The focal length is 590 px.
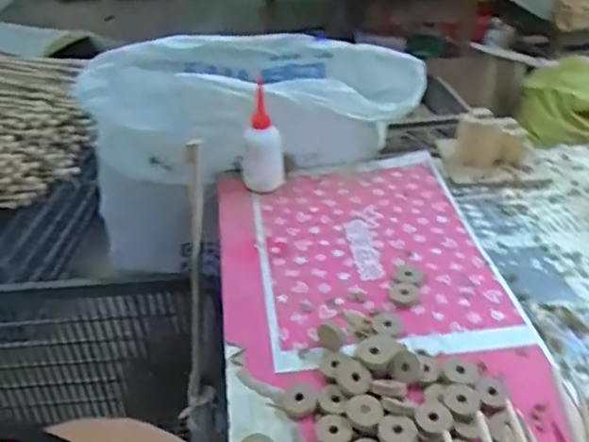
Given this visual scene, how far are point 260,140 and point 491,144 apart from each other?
14.14 inches

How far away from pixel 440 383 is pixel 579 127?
1.63 metres

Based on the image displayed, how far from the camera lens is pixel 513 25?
2207 mm

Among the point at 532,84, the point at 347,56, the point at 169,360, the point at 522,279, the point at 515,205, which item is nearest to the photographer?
the point at 522,279

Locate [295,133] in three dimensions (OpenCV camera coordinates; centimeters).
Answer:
(0.2, -13.3, 90.7)

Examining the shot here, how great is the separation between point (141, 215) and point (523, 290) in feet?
2.17

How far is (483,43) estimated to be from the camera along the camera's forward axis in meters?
2.27

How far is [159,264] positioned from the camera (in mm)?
1123

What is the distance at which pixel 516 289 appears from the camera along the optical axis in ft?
2.40

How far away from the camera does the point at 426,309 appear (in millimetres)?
707

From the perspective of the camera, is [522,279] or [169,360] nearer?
[522,279]

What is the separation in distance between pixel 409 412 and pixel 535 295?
255 mm

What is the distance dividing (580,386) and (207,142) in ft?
1.96

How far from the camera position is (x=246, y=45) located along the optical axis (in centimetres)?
103.7

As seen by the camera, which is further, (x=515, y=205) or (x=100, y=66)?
(x=100, y=66)

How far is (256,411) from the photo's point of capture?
596 mm

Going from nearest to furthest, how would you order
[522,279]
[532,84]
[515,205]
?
[522,279]
[515,205]
[532,84]

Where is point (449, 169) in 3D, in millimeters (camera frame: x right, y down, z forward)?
(243, -80, 930)

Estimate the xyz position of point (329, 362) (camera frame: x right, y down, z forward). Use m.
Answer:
(0.038, 0.151, 0.637)

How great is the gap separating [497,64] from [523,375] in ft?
5.49

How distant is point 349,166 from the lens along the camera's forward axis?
963 mm

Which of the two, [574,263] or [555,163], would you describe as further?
[555,163]

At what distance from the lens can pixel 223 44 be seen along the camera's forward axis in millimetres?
1034
